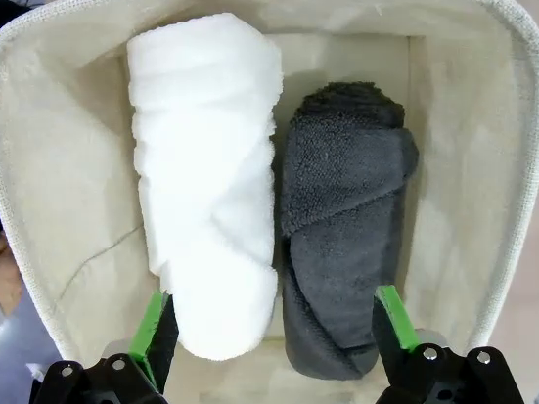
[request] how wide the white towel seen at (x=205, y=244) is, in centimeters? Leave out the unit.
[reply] 7.6
